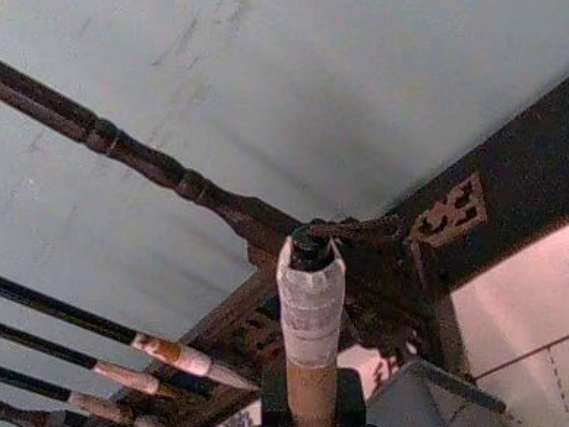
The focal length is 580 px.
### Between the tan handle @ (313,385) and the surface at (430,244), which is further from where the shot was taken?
the surface at (430,244)

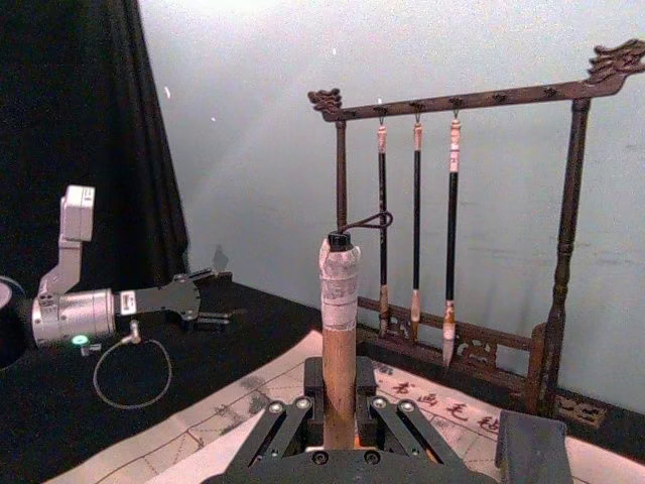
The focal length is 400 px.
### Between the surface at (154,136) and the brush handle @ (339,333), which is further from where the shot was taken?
the surface at (154,136)

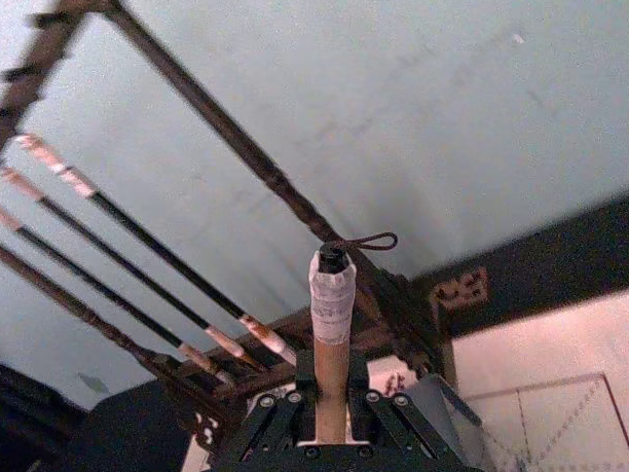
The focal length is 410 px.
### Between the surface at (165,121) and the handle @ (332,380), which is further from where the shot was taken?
the surface at (165,121)

